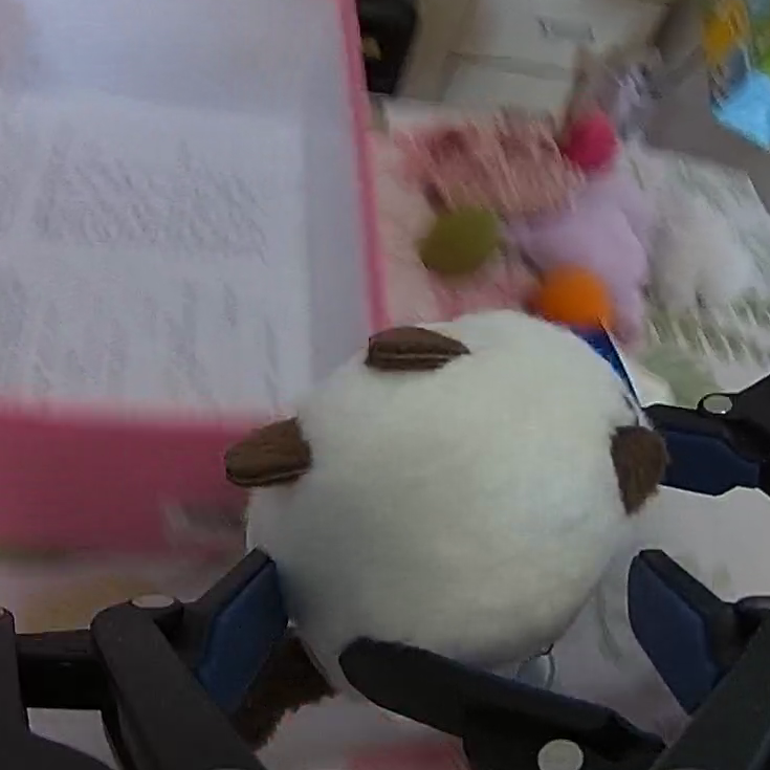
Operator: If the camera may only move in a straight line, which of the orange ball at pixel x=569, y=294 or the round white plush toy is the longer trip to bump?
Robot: the orange ball
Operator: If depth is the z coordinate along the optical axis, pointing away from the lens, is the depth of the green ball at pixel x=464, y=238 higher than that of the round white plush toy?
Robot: yes
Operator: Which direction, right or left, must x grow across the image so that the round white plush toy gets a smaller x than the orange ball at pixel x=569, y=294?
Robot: right
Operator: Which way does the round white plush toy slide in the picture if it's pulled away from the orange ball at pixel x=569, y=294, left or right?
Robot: left
